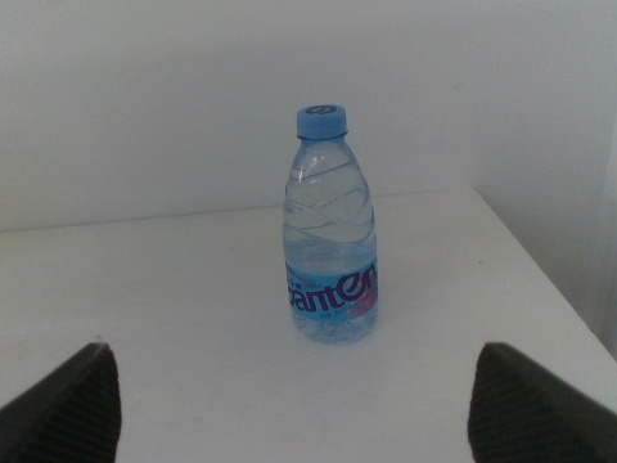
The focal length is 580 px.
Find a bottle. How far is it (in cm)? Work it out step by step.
Location: (329, 233)
Edge pixels: (325, 106), (332, 342)
Size in the image = sqrt((332 - 325)^2 + (342 - 106)^2) = 236 px
Physical size: about 16.2 cm
Distance = focal length * physical size / size in the image = 580 * 16.2 / 236 = 39.8 cm
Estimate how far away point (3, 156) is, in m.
0.635
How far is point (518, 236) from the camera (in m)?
0.663
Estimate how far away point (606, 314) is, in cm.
65.0
